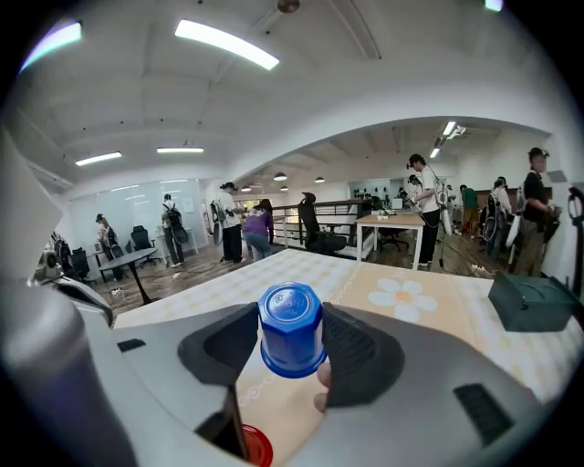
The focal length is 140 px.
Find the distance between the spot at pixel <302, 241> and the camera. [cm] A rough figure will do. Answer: 283
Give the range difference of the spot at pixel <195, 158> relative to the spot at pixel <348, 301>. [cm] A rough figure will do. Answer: 302
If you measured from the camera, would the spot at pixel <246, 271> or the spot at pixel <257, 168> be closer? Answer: spot at pixel <246, 271>
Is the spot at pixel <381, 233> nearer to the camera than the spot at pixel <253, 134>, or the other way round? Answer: spot at pixel <381, 233>
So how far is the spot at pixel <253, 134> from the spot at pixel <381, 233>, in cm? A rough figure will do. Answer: 384
